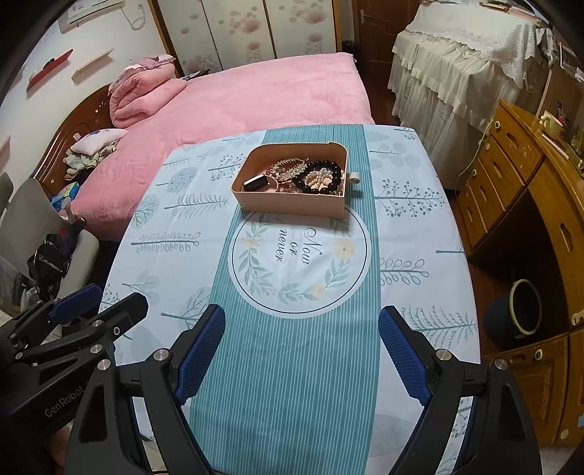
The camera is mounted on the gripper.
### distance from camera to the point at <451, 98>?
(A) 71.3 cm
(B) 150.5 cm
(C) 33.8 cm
(A) 71.3 cm

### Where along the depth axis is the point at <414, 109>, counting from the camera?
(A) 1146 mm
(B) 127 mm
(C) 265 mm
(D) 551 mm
(A) 1146 mm

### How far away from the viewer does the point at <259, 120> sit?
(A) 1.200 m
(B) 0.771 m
(B) 0.771 m

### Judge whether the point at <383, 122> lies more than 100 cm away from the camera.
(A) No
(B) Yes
(B) Yes

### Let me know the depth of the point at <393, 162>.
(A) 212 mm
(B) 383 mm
(B) 383 mm

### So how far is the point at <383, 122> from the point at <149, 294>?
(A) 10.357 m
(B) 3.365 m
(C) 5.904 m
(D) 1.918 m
(D) 1.918 m

